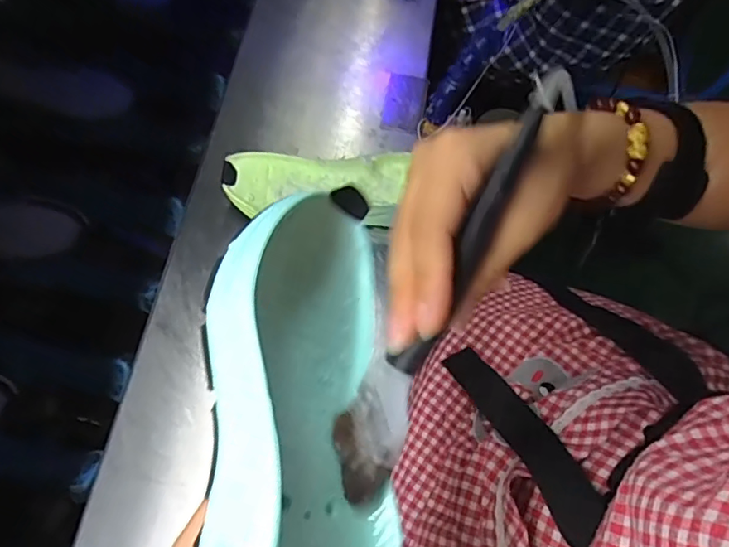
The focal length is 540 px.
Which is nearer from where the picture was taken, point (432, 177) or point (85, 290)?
point (432, 177)

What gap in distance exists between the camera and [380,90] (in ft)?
2.196

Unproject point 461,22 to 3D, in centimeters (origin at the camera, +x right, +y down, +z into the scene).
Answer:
(17.0, -44.0, 94.0)

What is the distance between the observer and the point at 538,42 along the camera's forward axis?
894 mm

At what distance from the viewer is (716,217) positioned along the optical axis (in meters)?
0.321

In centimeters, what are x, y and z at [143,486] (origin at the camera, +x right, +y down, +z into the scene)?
(-19.2, 18.7, 48.8)

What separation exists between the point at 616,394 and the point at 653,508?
0.501 ft

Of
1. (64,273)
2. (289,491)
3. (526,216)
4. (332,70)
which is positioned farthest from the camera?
(332,70)

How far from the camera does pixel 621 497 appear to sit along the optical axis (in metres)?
0.273

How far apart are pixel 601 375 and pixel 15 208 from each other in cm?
62.1

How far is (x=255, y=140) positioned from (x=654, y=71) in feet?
2.310

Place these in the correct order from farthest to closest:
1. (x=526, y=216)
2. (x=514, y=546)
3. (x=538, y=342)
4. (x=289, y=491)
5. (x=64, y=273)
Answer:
(x=64, y=273) → (x=538, y=342) → (x=514, y=546) → (x=526, y=216) → (x=289, y=491)

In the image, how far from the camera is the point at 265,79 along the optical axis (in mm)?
666

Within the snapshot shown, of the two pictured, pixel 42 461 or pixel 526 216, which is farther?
pixel 42 461

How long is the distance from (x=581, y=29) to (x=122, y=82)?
2.187 feet

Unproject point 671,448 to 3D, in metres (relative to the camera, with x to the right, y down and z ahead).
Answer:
(0.164, 0.094, 0.279)

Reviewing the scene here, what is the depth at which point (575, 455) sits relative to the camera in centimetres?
35.4

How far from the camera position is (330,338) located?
258 millimetres

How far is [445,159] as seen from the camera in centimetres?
21.1

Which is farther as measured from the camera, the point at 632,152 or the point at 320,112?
the point at 320,112

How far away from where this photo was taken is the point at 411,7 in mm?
728

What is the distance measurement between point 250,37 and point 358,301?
0.520 meters
